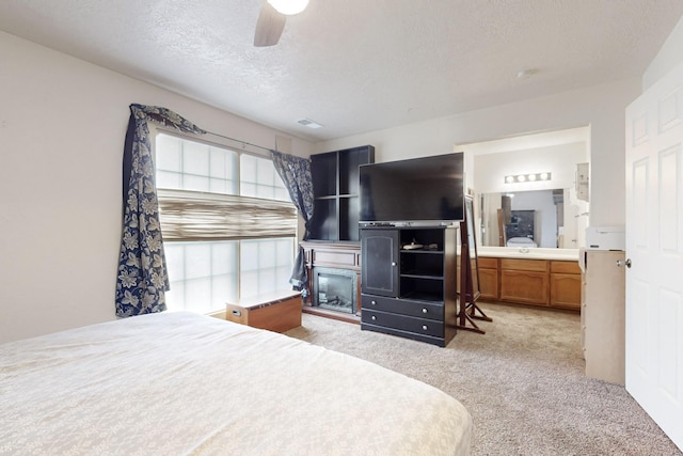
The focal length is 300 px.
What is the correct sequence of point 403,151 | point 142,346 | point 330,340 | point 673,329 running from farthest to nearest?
point 403,151, point 330,340, point 673,329, point 142,346

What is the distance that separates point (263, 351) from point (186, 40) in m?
2.19

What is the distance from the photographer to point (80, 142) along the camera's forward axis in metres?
2.40

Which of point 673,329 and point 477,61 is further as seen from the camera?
point 477,61

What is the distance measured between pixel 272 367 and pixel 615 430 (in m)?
2.04

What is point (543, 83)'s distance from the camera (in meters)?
2.83

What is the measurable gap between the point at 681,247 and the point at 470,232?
7.51ft

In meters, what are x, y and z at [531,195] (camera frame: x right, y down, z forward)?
(3.09, -0.52, 4.90)

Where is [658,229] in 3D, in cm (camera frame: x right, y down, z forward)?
(193, 1, 183)

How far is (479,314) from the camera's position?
4.09 m

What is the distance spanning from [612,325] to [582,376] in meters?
0.46

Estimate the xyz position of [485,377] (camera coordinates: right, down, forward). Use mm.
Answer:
(1124, 1170, 2365)

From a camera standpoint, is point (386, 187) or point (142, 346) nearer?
point (142, 346)

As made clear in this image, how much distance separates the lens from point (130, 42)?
2.18 metres

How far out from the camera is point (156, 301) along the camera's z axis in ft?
8.76

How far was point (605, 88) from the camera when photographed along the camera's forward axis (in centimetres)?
282

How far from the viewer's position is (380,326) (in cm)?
338

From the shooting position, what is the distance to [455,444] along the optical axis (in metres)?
0.87

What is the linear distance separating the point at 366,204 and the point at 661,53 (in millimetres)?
2753

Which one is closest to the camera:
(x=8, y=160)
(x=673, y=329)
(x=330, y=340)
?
(x=673, y=329)

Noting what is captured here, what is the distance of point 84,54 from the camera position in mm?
2344

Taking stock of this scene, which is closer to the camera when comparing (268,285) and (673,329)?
(673,329)

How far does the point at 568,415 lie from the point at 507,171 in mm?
4089
